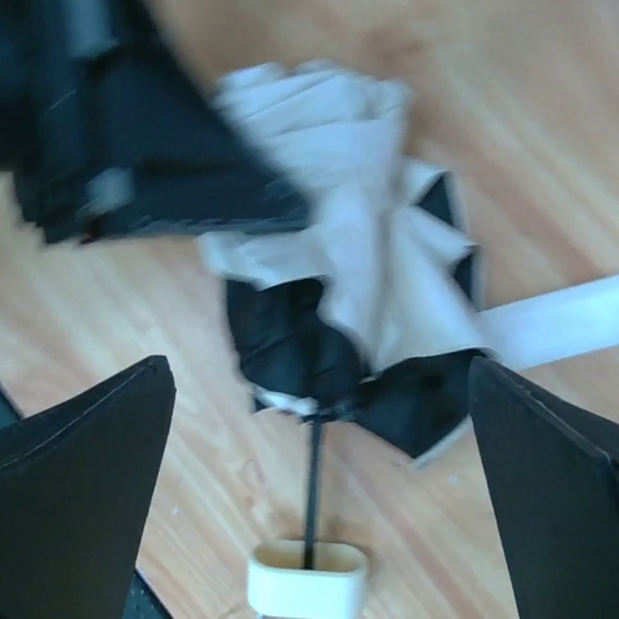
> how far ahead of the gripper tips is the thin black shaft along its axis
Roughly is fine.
1 centimetre
